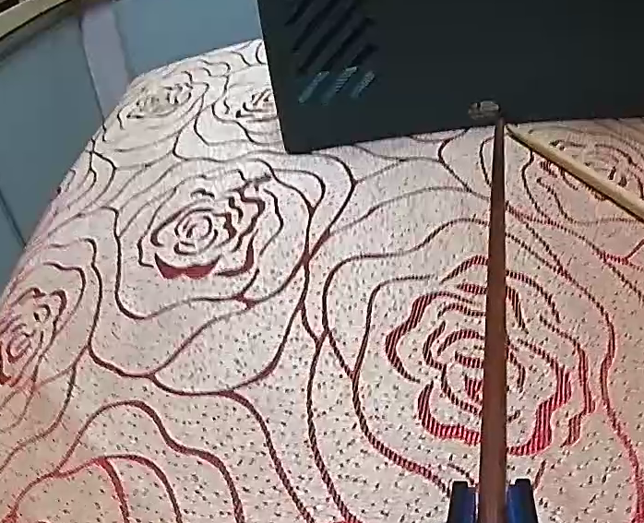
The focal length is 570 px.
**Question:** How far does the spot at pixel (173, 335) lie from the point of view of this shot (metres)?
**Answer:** 0.198 m

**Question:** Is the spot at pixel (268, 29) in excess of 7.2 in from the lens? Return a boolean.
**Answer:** True

